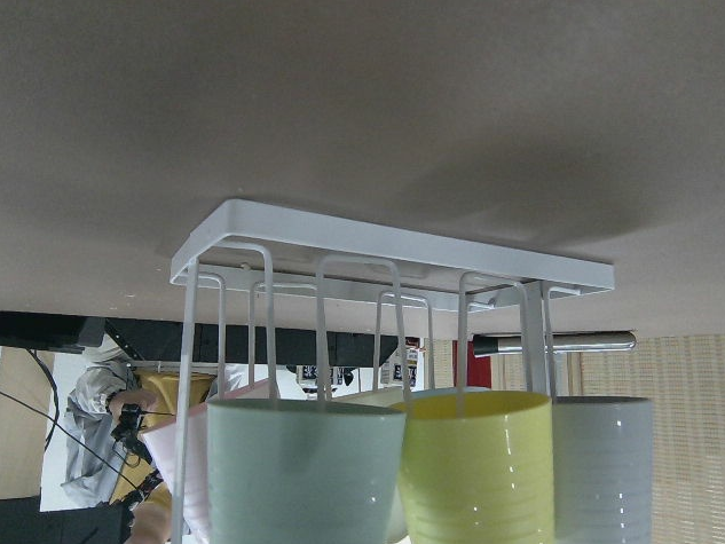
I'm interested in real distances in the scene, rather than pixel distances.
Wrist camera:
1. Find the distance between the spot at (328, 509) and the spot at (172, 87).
13.3 cm or so.
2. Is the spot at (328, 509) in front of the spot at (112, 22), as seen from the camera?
No.
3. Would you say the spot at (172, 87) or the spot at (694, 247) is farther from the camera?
I think the spot at (694, 247).
